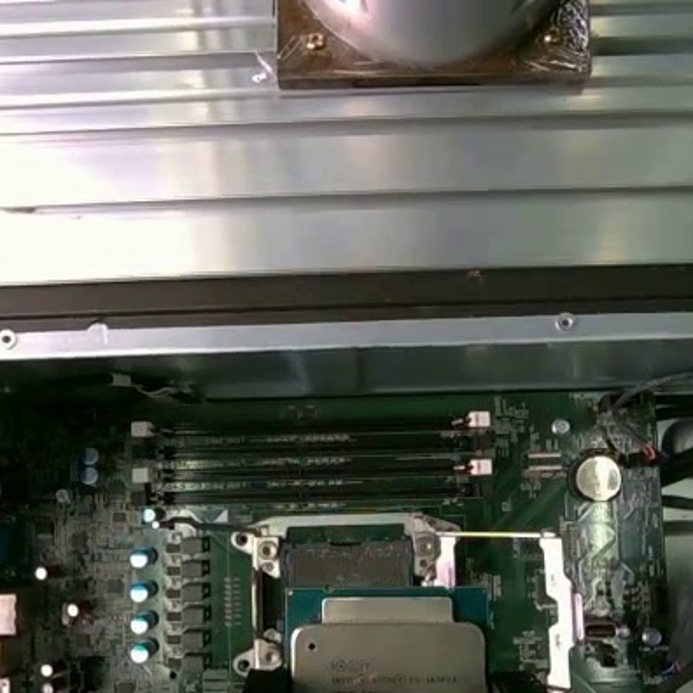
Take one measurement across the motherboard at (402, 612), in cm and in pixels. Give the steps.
Actual size ≈ 28.3 cm
Edge pixels: (17, 617), (665, 610)
Size in the image = sqrt((665 - 17)^2 + (617 - 610)^2) = 648 px
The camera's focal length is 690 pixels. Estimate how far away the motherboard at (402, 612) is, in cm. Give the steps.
Depth = focal length * actual size / size in the image = 690 * 28.3 / 648 = 30.1 cm
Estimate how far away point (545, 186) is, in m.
0.345
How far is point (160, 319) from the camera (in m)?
0.171
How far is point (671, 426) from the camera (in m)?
0.331
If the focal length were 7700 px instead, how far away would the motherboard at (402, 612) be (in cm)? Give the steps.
Depth = focal length * actual size / size in the image = 7700 * 28.3 / 648 = 336.3 cm
